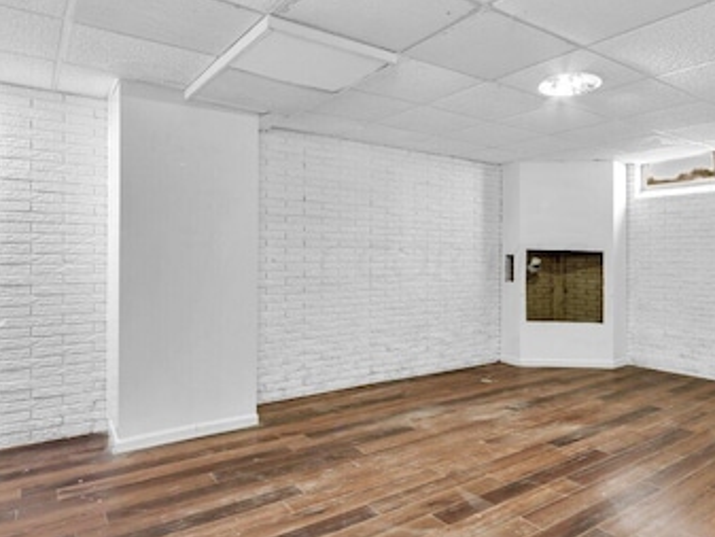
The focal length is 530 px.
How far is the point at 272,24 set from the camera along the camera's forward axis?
277cm

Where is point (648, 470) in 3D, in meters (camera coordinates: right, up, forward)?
(1.87, -1.30, 3.11)

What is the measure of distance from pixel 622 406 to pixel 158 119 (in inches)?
177

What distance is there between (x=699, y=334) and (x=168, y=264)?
5530mm

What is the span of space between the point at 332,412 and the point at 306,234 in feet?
5.71

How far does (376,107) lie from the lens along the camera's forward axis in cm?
432

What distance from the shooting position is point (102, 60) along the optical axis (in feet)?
11.7

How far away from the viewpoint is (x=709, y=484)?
2853 millimetres

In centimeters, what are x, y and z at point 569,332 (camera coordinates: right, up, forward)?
(270, -81, 627)

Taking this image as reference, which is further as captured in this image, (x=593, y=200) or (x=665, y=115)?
(x=593, y=200)

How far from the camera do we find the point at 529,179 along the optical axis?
6.43m

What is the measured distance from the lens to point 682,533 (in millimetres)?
2379

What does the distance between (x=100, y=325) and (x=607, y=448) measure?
3928 millimetres

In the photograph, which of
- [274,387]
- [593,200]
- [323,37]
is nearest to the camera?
[323,37]

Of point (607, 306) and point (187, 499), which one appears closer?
point (187, 499)

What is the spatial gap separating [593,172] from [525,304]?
1.87m

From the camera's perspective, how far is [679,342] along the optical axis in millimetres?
5710

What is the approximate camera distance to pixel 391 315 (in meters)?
5.93

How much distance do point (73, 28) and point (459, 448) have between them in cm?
344

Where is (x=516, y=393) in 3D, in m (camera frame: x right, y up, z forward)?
(1.63, -1.26, 5.09)

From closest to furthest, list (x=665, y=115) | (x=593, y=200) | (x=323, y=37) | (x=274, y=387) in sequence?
(x=323, y=37)
(x=665, y=115)
(x=274, y=387)
(x=593, y=200)

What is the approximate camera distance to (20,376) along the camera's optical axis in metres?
4.27
